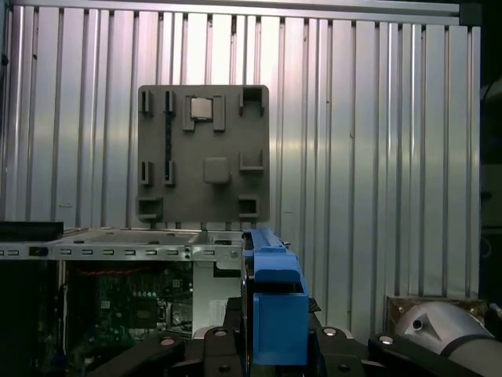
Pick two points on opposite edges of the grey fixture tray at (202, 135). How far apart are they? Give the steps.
Actual size ≈ 21.6 cm
Opposite edges: (203, 86), (203, 221)
Size in the image = 221 - 86 = 135 px
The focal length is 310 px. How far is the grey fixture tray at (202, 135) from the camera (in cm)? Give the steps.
Distance = focal length · actual size / size in the image = 310 · 21.6 / 135 = 49.6 cm
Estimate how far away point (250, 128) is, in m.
0.496
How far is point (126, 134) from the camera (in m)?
0.498
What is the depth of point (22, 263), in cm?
43.3
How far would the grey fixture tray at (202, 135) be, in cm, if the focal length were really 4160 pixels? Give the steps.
Distance = focal length · actual size / size in the image = 4160 · 21.6 / 135 = 665.6 cm
